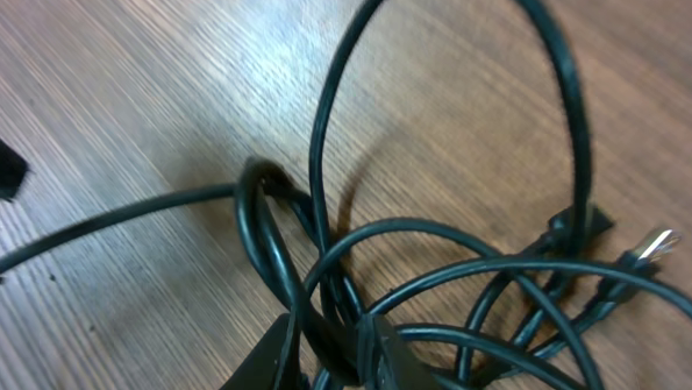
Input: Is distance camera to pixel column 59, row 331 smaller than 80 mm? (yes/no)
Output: no
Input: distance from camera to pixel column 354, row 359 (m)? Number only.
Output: 0.127
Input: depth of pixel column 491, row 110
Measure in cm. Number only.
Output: 17.9
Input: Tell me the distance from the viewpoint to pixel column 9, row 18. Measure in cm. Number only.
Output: 23.1
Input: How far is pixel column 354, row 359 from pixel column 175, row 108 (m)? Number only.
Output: 0.160
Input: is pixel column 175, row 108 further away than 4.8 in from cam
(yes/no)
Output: yes
